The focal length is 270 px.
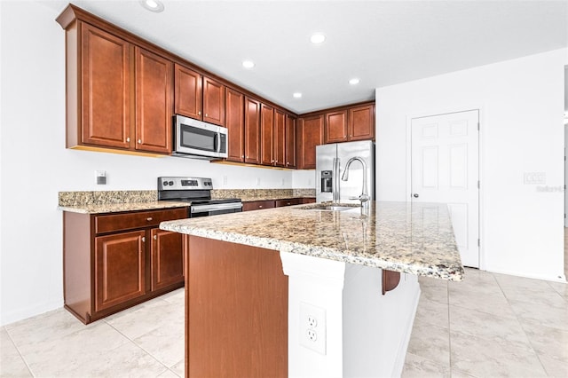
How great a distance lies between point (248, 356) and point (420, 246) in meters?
0.66

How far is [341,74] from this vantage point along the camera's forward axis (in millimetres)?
3260

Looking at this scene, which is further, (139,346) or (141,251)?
(141,251)

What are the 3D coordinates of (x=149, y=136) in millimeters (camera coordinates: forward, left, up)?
(2512, 1272, 500)

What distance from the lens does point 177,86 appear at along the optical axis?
9.04 ft

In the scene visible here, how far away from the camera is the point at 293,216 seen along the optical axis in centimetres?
115

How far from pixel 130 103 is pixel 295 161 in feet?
9.43

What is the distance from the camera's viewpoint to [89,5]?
2.00 meters

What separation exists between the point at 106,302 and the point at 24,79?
1796 millimetres

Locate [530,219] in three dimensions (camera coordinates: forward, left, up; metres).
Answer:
(2.85, -2.64, -0.33)

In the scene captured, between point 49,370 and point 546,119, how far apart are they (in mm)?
4537

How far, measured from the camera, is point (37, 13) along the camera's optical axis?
207cm

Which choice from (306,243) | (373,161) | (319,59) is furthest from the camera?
(373,161)

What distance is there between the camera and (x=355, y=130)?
13.6ft

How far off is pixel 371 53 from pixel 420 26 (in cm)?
54

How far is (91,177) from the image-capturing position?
7.78 feet

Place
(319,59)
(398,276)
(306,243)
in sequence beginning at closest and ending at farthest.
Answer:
(306,243) < (398,276) < (319,59)

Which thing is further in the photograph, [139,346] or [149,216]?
[149,216]

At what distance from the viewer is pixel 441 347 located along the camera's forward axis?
1.62m

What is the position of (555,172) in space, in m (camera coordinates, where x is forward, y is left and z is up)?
(2.72, -2.78, 0.17)

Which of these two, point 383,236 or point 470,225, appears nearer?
point 383,236

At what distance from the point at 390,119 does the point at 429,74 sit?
68 cm

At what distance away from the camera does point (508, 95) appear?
2947 millimetres
